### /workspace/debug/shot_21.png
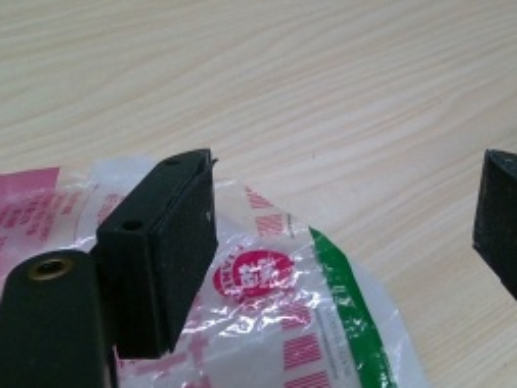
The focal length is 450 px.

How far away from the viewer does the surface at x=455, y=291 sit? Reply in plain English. The surface at x=455, y=291 appears at a camera distance of 20.1 cm.
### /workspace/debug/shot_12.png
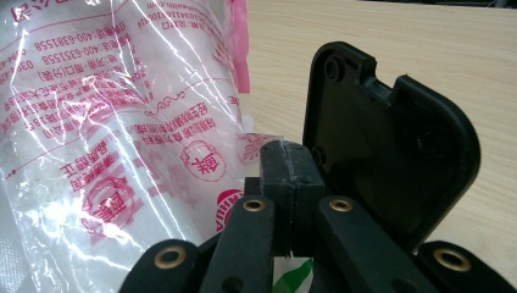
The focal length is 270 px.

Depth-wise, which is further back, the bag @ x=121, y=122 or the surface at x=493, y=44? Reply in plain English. Of the bag @ x=121, y=122 and the surface at x=493, y=44, the more remote from the camera is the surface at x=493, y=44.
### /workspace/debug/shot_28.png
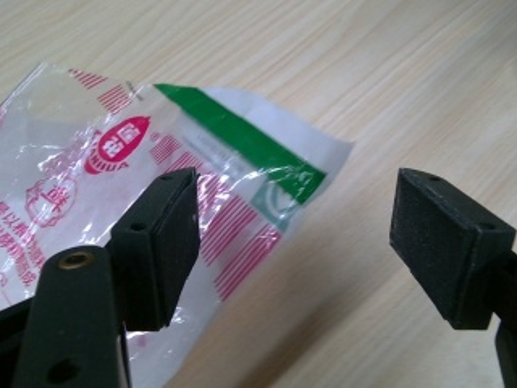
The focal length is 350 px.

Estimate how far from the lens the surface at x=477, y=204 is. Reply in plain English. The surface at x=477, y=204 lies at roughly 7.7 cm from the camera.
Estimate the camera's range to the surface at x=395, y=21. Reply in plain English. The surface at x=395, y=21 lies at roughly 19.2 cm from the camera.
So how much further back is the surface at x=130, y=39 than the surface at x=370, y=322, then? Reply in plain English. Along the optical axis, the surface at x=130, y=39 is offset behind the surface at x=370, y=322 by 9.3 cm.
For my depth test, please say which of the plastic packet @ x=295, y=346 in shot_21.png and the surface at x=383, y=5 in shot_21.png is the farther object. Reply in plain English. As for the plastic packet @ x=295, y=346 in shot_21.png and the surface at x=383, y=5 in shot_21.png, the farther away is the surface at x=383, y=5 in shot_21.png.
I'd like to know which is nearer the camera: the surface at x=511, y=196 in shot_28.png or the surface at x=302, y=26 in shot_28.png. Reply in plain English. Of the surface at x=511, y=196 in shot_28.png and the surface at x=302, y=26 in shot_28.png, the lower depth value goes to the surface at x=511, y=196 in shot_28.png.
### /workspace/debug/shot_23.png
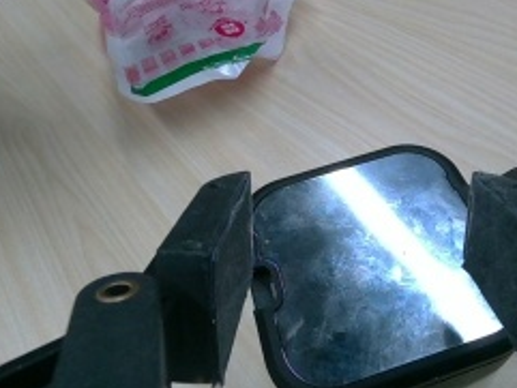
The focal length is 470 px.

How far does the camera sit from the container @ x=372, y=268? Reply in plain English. The camera depth at the container @ x=372, y=268 is 13.1 cm.
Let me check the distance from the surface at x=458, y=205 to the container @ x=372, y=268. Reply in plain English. Measured point to point, the surface at x=458, y=205 and the container @ x=372, y=268 are 3.5 cm apart.
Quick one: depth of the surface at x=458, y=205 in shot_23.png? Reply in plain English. The distance from the camera to the surface at x=458, y=205 in shot_23.png is 13.7 cm.
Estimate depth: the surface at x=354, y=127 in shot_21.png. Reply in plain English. Looking through the camera, the surface at x=354, y=127 in shot_21.png is about 25.1 cm away.
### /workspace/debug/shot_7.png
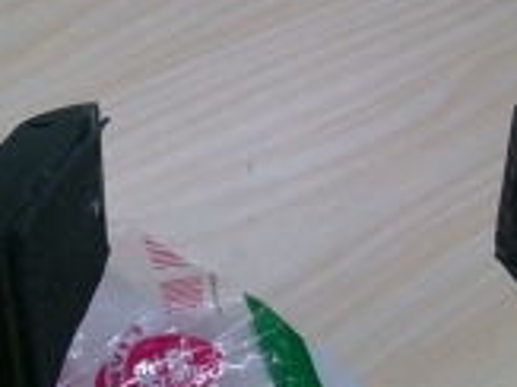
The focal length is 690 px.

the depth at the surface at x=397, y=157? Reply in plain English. The distance from the camera to the surface at x=397, y=157 is 25.1 cm.
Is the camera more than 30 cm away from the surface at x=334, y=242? No
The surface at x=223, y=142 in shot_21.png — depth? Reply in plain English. The picture puts the surface at x=223, y=142 in shot_21.png at a depth of 24.2 cm.
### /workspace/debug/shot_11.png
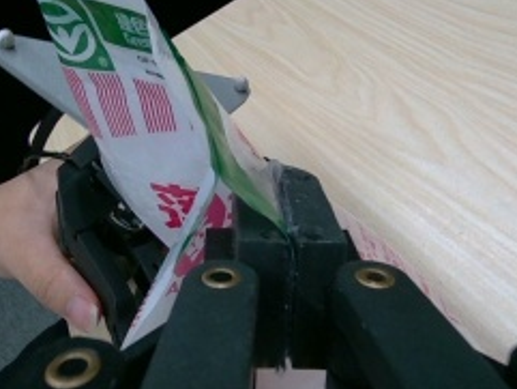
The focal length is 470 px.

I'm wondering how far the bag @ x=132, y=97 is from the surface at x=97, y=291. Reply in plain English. The Euclidean distance from the surface at x=97, y=291 to the bag @ x=132, y=97 measures 12.1 cm.
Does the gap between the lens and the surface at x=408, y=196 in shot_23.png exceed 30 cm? No
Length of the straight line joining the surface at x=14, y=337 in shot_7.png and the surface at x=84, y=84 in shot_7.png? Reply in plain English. A straight line from the surface at x=14, y=337 in shot_7.png to the surface at x=84, y=84 in shot_7.png would be 18.5 cm long.
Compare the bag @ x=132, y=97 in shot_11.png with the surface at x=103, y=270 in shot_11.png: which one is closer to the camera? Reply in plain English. Of the bag @ x=132, y=97 in shot_11.png and the surface at x=103, y=270 in shot_11.png, the one in front from the camera's view is the bag @ x=132, y=97 in shot_11.png.
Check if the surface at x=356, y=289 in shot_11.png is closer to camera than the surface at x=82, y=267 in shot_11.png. Yes
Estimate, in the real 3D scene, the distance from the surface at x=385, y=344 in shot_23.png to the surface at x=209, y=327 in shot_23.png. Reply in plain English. Straight-line distance, the surface at x=385, y=344 in shot_23.png to the surface at x=209, y=327 in shot_23.png: 6.1 cm.
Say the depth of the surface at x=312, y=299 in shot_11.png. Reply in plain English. The z-distance from the camera to the surface at x=312, y=299 in shot_11.png is 8.1 cm.
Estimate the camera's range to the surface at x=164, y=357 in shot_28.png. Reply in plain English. Along the camera's viewing axis, the surface at x=164, y=357 in shot_28.png is 10.2 cm out.
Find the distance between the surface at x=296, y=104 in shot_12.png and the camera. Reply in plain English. The camera is separated from the surface at x=296, y=104 in shot_12.png by 32.8 cm.
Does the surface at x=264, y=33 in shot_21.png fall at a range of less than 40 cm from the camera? Yes
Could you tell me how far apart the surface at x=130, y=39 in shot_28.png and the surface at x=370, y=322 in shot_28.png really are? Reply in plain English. distance from the surface at x=130, y=39 in shot_28.png to the surface at x=370, y=322 in shot_28.png is roughly 20.8 cm
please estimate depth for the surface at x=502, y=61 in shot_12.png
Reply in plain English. Measured from the camera, the surface at x=502, y=61 in shot_12.png is 29.3 cm away.
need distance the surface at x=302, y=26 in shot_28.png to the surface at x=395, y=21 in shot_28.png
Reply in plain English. The surface at x=395, y=21 in shot_28.png lies at a distance from the surface at x=302, y=26 in shot_28.png of about 5.1 cm.
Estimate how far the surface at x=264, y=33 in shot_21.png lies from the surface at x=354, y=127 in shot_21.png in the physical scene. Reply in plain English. In the real scene, the surface at x=354, y=127 in shot_21.png and the surface at x=264, y=33 in shot_21.png are separated by 9.2 cm, point to point.
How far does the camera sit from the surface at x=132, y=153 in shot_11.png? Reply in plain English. The surface at x=132, y=153 in shot_11.png appears at a camera distance of 11.8 cm.
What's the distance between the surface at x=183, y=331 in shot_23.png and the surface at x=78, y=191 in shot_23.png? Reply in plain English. The surface at x=78, y=191 in shot_23.png lies at a distance from the surface at x=183, y=331 in shot_23.png of about 23.7 cm.
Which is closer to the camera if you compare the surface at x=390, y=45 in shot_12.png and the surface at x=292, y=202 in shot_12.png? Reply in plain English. In the depth comparison of the surface at x=390, y=45 in shot_12.png and the surface at x=292, y=202 in shot_12.png, the closer one is the surface at x=292, y=202 in shot_12.png.
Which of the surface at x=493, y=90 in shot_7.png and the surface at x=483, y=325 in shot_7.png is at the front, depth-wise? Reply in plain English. The surface at x=493, y=90 in shot_7.png and the surface at x=483, y=325 in shot_7.png differ in depth, and the closer of them is the surface at x=483, y=325 in shot_7.png.
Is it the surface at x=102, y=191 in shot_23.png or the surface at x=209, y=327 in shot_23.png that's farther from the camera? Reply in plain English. From the camera's viewpoint, the farther of the surface at x=102, y=191 in shot_23.png and the surface at x=209, y=327 in shot_23.png is the surface at x=102, y=191 in shot_23.png.
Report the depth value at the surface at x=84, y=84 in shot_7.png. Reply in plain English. The surface at x=84, y=84 in shot_7.png has a depth from the camera of 24.8 cm.
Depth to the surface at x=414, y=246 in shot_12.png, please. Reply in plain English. The z-distance from the camera to the surface at x=414, y=246 in shot_12.png is 7.6 cm.
